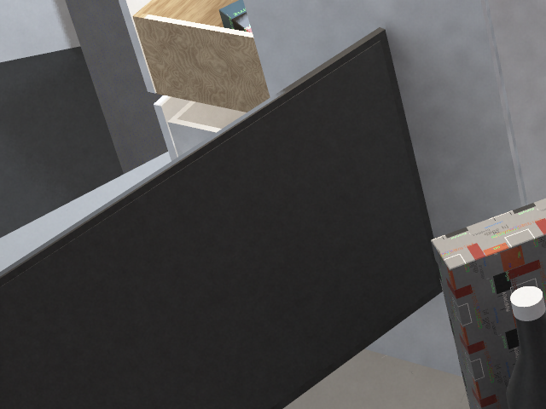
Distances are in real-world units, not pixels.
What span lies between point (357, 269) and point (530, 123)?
0.234 meters

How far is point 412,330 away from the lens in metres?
2.223

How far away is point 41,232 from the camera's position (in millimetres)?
2653

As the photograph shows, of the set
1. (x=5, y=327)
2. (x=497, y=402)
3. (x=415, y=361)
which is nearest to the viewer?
(x=5, y=327)

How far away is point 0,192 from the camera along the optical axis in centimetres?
423.0

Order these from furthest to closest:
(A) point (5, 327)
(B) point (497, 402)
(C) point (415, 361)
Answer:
1. (C) point (415, 361)
2. (B) point (497, 402)
3. (A) point (5, 327)

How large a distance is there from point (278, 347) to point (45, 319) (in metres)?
0.294

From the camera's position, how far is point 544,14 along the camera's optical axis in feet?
6.396

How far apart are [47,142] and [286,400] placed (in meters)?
2.391

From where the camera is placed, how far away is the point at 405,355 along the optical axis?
225.9 cm

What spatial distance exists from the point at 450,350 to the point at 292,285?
291mm

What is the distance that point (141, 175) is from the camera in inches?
106.62

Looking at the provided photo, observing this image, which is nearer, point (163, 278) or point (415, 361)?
point (163, 278)

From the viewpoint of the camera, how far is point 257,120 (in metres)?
1.885

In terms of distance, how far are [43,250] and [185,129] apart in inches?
21.13

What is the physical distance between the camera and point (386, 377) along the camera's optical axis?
7.373 ft

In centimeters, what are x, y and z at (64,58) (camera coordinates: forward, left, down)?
(464.1, 48.7, -34.2)

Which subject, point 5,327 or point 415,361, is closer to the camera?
point 5,327

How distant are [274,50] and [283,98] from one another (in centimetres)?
19.0

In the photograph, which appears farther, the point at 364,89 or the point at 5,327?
the point at 364,89

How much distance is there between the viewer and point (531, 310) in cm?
181.7

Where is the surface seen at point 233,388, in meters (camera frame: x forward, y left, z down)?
(1.984, 0.040, 0.184)

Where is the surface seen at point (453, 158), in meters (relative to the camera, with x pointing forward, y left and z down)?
(2.012, -0.183, -0.046)
